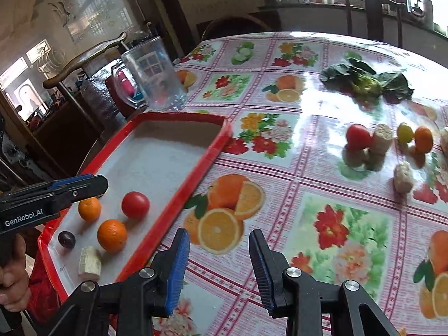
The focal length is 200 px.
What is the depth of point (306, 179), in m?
0.196
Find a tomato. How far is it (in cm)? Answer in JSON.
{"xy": [135, 203], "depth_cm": 21.2}
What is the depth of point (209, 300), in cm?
14.9
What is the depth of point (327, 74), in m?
0.290
